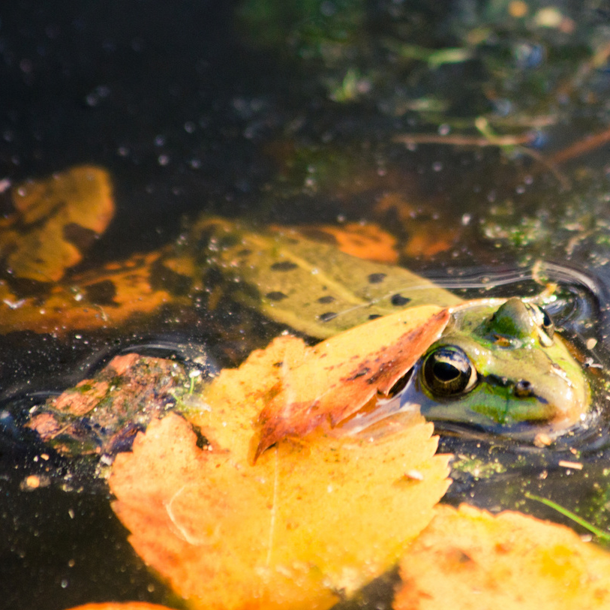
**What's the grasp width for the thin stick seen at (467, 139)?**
about 0.2 cm

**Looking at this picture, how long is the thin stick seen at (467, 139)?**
about 2.6 cm

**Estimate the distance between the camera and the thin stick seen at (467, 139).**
about 18.4 cm

